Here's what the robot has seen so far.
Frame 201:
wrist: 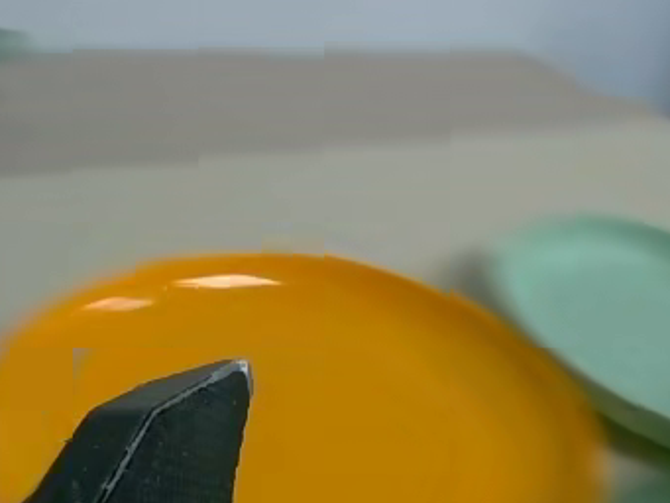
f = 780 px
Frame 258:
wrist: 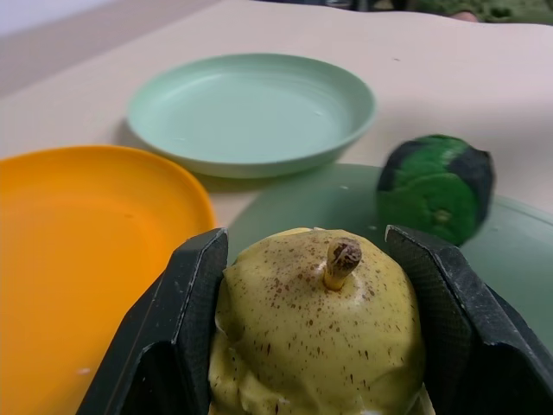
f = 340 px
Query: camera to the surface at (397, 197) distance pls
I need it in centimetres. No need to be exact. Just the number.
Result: 15
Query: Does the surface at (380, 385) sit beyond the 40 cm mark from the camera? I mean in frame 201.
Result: No
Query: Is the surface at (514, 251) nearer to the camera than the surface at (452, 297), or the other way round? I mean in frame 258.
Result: surface at (452, 297)
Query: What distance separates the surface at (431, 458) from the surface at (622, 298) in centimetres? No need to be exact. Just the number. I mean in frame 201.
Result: 18
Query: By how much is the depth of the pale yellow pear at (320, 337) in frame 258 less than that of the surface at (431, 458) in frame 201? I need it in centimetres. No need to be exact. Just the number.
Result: 20
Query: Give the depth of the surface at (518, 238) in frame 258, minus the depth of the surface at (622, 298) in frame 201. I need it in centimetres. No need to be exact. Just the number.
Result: -21
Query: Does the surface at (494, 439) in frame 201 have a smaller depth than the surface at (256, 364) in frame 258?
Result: No
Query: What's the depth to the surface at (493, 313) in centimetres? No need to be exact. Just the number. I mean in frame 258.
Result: 6
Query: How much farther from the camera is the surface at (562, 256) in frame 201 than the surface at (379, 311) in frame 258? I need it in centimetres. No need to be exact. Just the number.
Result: 34
